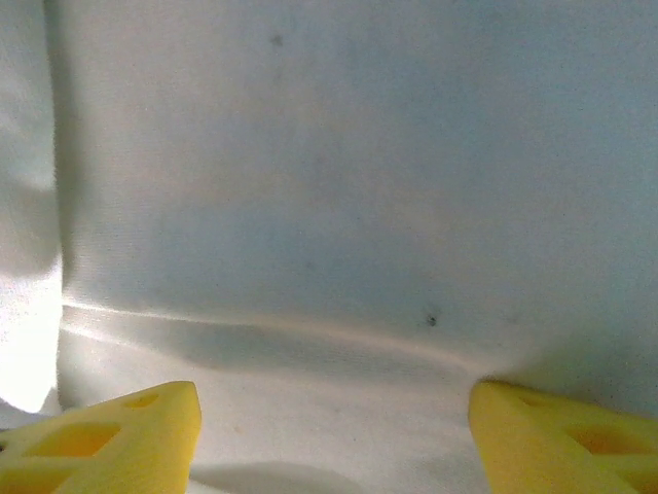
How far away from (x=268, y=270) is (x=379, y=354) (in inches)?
1.24

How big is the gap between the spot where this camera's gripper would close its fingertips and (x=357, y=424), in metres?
0.02

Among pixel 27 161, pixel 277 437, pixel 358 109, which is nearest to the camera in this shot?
pixel 358 109

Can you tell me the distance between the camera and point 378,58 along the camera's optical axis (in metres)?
0.06

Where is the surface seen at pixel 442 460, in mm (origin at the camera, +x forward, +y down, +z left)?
(105, 55, -29)

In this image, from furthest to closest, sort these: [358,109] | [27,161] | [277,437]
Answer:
[277,437], [27,161], [358,109]

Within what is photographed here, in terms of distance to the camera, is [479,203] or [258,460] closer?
[479,203]

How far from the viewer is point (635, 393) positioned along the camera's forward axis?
0.261 feet

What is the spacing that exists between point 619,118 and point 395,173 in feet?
0.11

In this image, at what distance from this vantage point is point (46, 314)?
0.361ft

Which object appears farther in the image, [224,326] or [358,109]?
[224,326]

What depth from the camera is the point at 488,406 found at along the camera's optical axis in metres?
0.09

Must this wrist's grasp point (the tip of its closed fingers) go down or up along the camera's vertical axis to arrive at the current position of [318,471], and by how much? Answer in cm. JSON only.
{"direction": "down", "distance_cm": 3.2}

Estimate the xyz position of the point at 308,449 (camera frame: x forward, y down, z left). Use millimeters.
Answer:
(116, 58, 6)

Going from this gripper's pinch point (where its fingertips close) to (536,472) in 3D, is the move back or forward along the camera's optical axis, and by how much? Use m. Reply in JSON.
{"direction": "back", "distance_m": 0.026}

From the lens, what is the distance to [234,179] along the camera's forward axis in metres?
0.08

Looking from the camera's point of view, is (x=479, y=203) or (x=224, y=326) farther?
(x=224, y=326)

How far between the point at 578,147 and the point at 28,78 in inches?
3.88

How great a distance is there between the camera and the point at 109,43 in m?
0.07

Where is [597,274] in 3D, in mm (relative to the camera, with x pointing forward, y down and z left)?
(70, 4, -47)

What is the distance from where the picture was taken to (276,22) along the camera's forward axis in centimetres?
6.2

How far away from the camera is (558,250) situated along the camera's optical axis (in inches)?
2.73

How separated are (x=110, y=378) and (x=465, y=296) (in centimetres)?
11.0

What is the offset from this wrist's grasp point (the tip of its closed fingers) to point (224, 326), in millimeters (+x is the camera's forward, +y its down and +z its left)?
(7, -16, 28)

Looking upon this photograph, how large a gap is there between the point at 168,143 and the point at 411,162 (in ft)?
0.15

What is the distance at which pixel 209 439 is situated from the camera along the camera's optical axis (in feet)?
0.42
